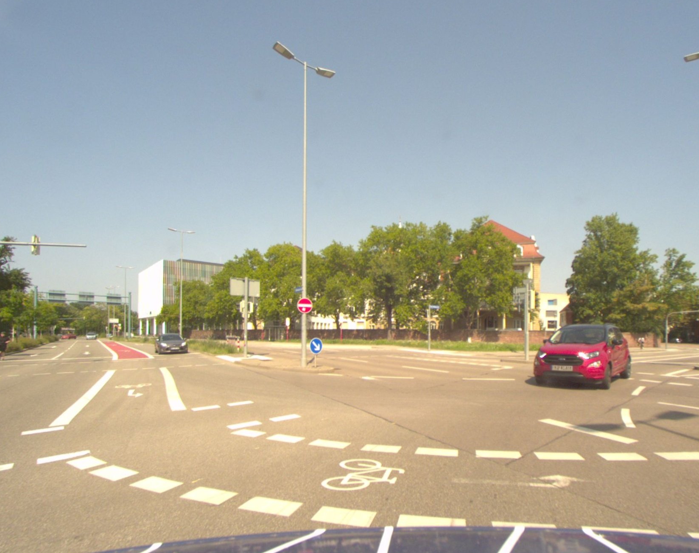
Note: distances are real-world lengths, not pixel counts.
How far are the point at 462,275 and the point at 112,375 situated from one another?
44.0 meters

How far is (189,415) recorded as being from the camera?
7.94m

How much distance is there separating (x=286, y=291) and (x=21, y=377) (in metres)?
53.1

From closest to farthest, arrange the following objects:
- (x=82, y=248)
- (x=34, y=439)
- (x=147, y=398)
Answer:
(x=34, y=439) < (x=147, y=398) < (x=82, y=248)

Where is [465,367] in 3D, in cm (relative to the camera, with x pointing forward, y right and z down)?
(1632, 520, 397)

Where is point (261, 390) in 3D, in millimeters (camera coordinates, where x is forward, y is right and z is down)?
(10776, -2409, 3204)

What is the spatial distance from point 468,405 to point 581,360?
3243 millimetres

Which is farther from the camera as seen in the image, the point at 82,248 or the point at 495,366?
the point at 82,248

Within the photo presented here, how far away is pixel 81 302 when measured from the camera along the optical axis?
60.5m

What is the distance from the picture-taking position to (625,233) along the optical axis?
6118 cm

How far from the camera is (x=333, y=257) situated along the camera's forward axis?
63880mm

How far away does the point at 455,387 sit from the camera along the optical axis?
10.4m

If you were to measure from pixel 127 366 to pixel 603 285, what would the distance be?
7019 centimetres

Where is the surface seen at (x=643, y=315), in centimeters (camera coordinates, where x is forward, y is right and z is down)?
(5399, 4488, 562)

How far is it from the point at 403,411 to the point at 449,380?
16.2 feet

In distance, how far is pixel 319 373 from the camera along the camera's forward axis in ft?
45.4

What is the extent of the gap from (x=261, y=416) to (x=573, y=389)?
8.15 m

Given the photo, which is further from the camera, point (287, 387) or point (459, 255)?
point (459, 255)

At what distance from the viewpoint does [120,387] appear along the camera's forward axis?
12.6 meters

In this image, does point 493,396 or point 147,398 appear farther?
point 147,398

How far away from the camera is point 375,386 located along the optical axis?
36.0 feet

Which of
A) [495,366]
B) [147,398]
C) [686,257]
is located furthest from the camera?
[686,257]

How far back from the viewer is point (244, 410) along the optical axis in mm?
8171
